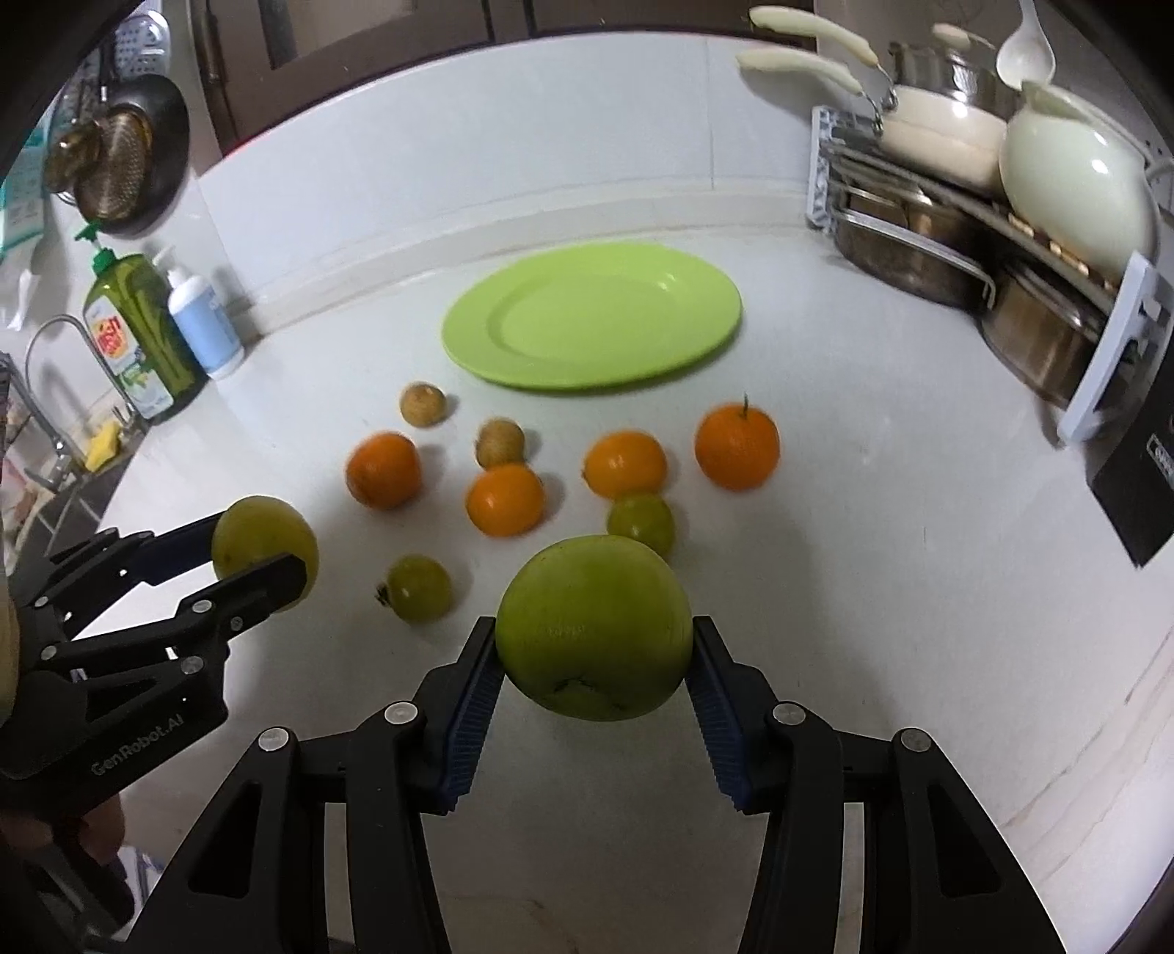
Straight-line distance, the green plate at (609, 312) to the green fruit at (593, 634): 285 mm.
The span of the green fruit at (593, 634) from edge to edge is 45 mm.
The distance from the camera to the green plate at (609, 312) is 319 mm.
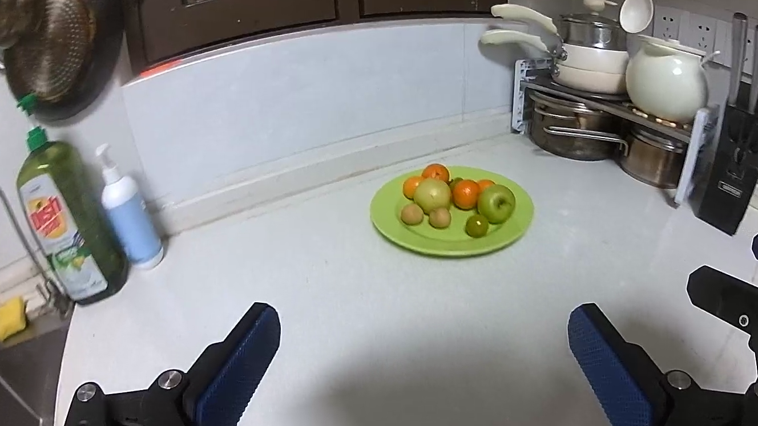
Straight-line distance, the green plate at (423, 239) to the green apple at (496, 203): 104 mm.
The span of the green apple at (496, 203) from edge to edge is 47 mm.
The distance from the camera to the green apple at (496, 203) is 440 mm.
